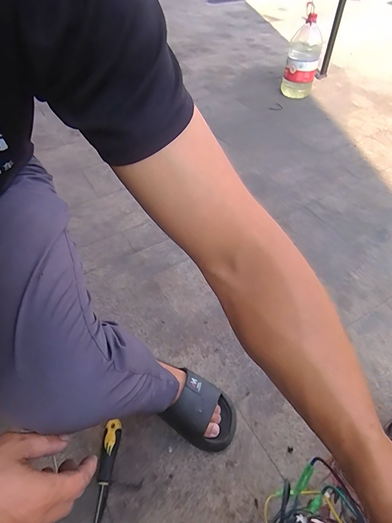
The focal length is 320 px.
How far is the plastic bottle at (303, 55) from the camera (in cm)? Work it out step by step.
Edges: (313, 11), (294, 99)
Real span: about 41.5 cm
Span in pixels = sqrt((313 - 294)^2 + (99 - 11)^2) = 90 px
Depth = focal length * real span / span in pixels = 320 * 41.5 / 90 = 147.6 cm
